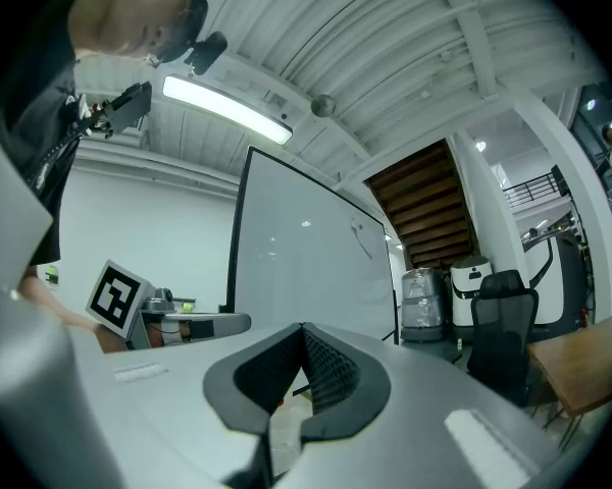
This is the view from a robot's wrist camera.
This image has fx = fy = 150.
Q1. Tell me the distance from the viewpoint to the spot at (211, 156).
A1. 1.72 m

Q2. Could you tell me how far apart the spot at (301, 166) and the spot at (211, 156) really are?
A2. 1.25 m

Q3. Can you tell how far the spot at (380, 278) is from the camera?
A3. 1.02 m

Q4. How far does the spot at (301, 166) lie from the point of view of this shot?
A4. 2.09 m

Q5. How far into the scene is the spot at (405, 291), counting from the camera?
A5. 1.95 m

